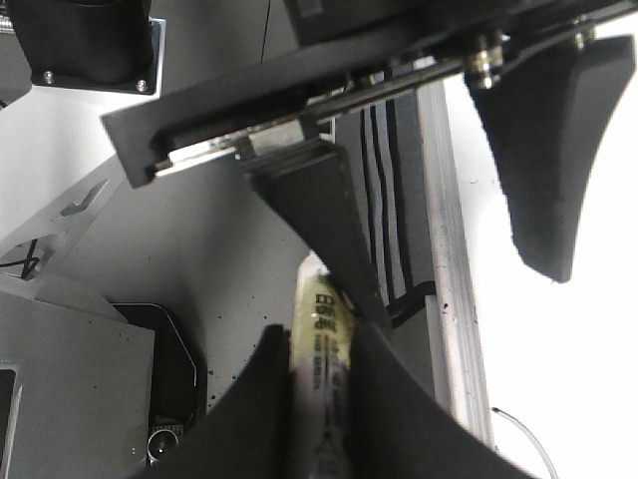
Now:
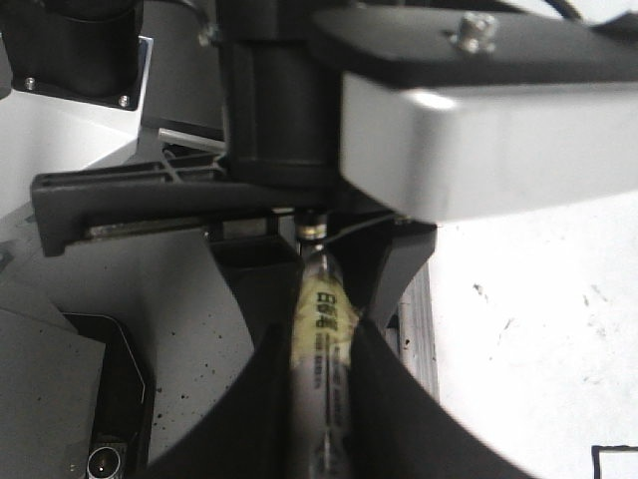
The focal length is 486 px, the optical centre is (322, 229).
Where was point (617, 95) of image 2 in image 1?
out of view
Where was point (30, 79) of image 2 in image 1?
[48, 72]
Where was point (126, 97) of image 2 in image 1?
[142, 81]
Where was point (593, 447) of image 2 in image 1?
out of view
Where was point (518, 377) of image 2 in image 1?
[568, 335]
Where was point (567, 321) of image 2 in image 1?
[619, 272]
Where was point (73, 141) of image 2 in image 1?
[96, 131]
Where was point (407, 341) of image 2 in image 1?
[445, 305]
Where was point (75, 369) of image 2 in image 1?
[127, 357]
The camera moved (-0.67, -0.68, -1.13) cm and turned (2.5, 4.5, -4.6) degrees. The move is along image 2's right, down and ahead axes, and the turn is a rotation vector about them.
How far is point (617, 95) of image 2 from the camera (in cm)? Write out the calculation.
Same point in image 1: out of view, so can't triangulate
Depth by eye: about 8.2 cm
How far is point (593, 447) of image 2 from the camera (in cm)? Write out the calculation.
Same point in image 1: out of view, so can't triangulate
Depth by eye: about 24.2 cm
